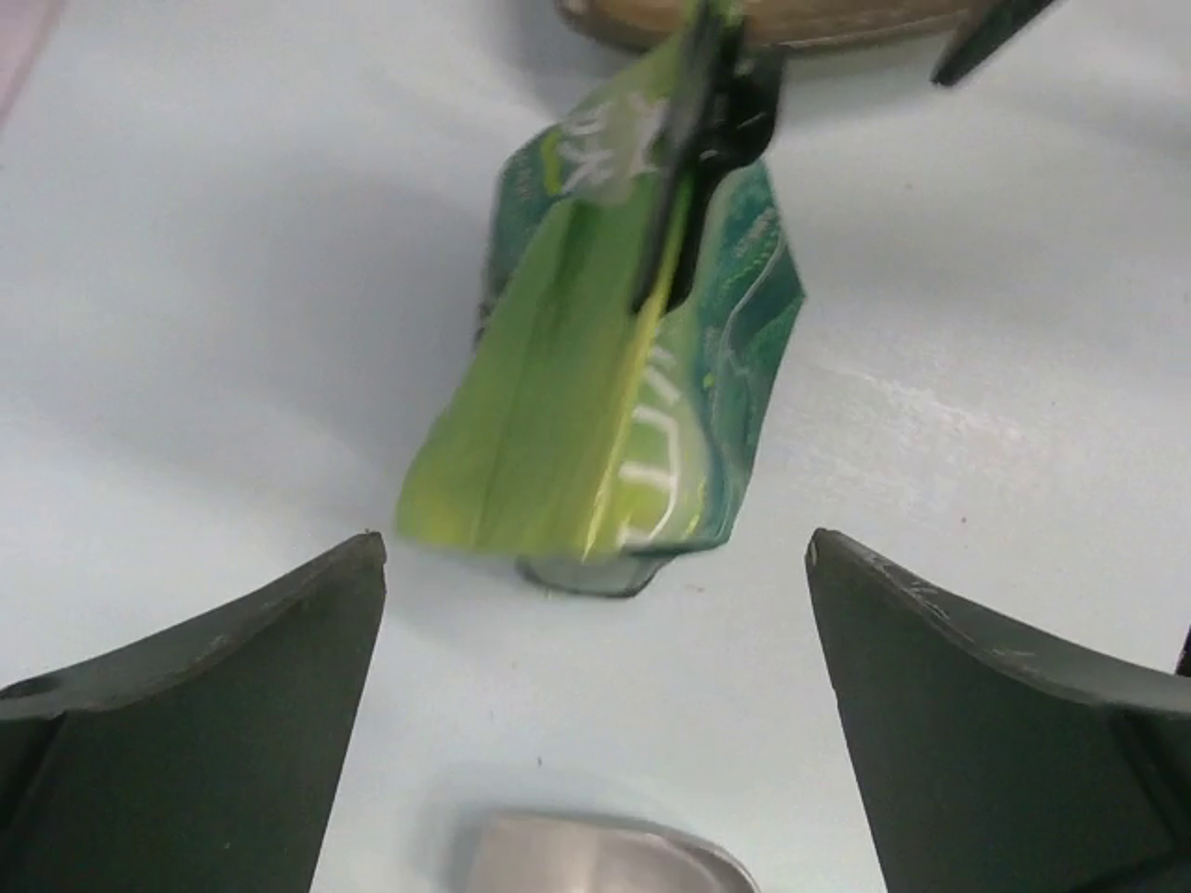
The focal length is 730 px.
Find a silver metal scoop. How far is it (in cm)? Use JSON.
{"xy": [531, 854], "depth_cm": 35.1}
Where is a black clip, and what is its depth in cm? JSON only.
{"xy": [721, 116], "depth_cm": 18.5}
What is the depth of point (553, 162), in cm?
26.3
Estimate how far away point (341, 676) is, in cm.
12.8
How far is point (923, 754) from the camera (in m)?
0.098
